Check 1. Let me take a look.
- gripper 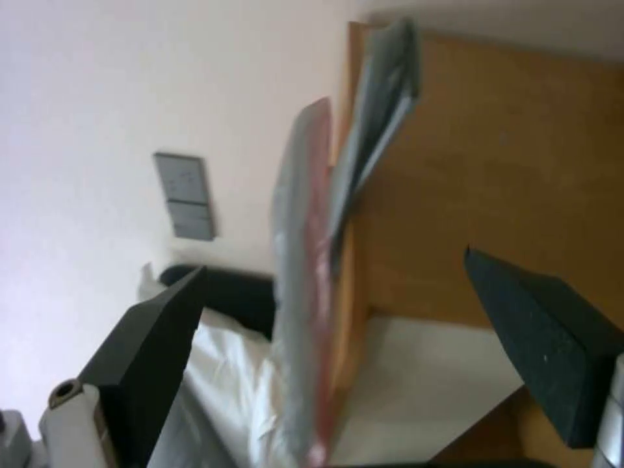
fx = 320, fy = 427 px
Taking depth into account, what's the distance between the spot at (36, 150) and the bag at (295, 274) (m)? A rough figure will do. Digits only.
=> 0.65
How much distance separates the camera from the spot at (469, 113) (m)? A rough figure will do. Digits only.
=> 0.34
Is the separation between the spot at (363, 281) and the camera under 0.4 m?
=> Yes
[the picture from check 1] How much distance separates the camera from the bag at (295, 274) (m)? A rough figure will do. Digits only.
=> 0.26
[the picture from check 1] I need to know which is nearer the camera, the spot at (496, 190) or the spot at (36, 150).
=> spot at (496, 190)
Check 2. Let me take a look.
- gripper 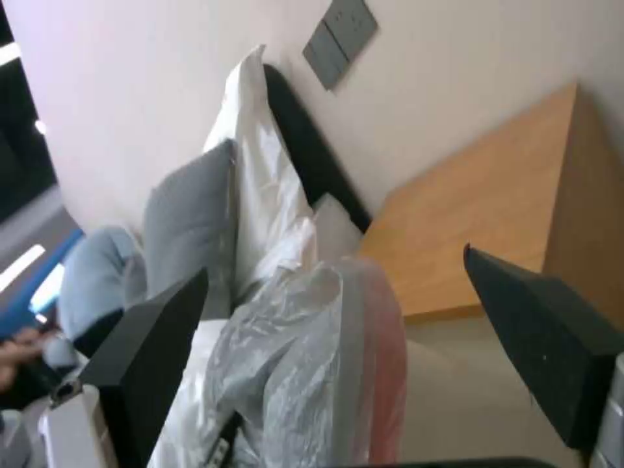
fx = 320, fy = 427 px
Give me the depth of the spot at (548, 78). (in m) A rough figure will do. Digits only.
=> 0.49
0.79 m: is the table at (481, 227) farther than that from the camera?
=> No
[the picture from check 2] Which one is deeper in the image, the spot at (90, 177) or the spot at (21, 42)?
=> spot at (90, 177)
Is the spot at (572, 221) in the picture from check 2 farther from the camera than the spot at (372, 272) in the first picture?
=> Yes
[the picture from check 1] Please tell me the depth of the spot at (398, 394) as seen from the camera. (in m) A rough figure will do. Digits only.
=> 0.30
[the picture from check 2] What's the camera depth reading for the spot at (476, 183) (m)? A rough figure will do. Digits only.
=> 0.49
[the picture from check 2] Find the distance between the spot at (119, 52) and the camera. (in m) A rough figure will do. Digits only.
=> 1.22
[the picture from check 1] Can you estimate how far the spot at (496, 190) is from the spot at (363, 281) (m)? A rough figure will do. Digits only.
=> 0.15
